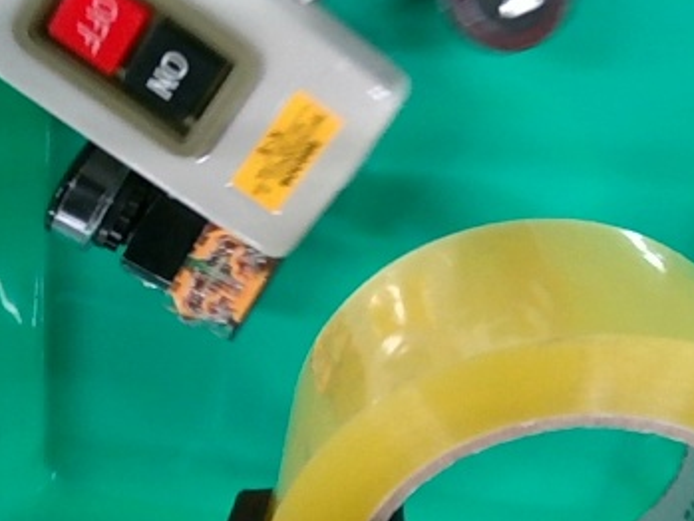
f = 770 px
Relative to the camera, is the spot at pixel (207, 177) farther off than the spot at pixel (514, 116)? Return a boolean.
false
